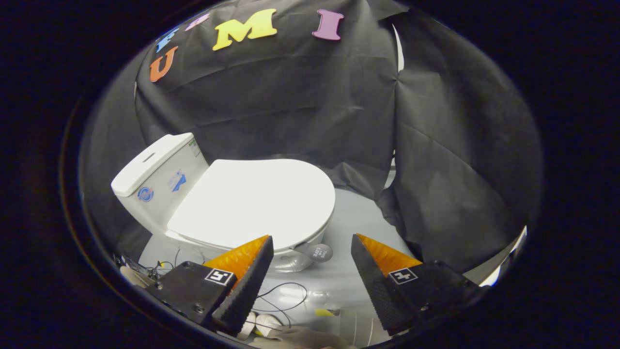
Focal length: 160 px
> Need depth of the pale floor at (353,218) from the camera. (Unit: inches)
I'd say 29.0 inches.
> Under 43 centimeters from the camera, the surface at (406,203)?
No
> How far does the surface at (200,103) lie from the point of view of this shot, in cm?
Estimated at 70.0 centimeters.
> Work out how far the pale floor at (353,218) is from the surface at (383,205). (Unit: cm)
Approximately 22.1 centimeters.
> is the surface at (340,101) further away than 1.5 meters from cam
No
